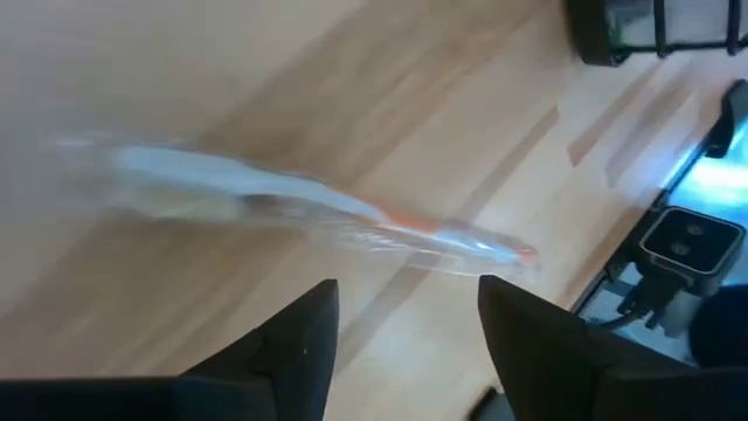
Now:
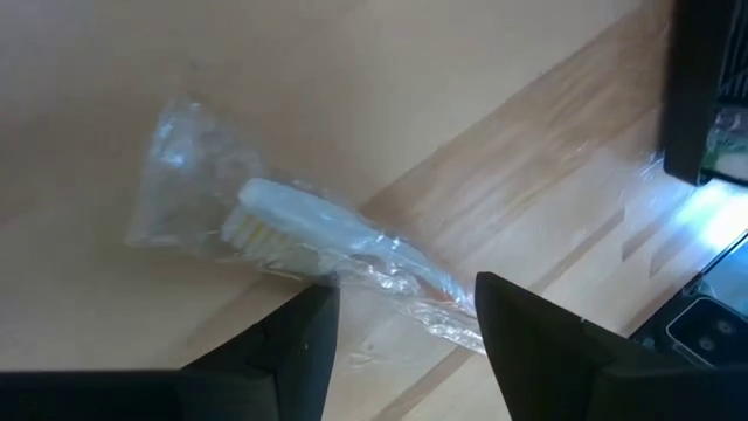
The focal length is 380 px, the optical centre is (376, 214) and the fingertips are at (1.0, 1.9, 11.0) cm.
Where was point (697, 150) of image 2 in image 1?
[601, 27]
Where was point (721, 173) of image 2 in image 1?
[630, 46]
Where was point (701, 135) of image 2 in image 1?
[600, 10]
